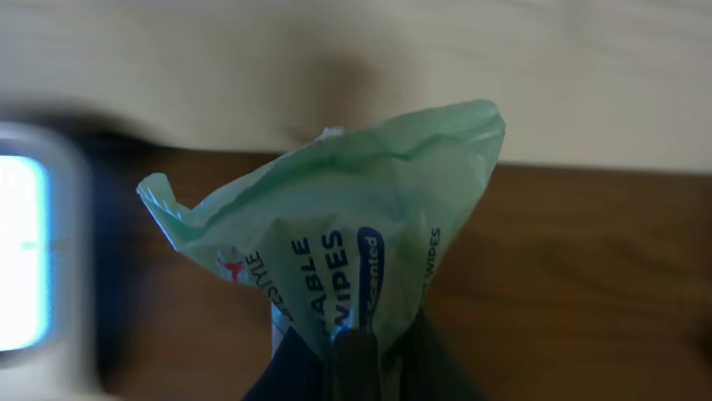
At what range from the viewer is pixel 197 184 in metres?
0.240

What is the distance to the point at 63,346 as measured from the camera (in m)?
0.189

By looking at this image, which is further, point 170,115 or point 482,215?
point 482,215

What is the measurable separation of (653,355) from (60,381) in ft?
1.287

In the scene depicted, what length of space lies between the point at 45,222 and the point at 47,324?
0.191 ft

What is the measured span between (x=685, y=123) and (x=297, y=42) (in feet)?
1.076

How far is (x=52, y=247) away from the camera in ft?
0.665

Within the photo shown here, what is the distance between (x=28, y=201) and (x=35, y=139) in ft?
0.122

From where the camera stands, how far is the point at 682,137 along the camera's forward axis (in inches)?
12.42

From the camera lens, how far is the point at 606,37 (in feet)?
0.788

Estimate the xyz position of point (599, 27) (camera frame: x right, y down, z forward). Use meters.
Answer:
(0.160, -0.111, 0.232)

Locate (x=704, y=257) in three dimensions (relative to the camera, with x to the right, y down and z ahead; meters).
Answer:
(0.321, 0.054, 0.326)

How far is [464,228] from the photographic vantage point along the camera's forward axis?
0.277 meters

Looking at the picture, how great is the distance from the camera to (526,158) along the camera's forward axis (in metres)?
0.301

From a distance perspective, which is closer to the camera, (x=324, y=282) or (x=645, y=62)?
(x=324, y=282)

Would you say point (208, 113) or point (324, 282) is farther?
point (208, 113)

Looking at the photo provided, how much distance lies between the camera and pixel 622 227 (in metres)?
0.316
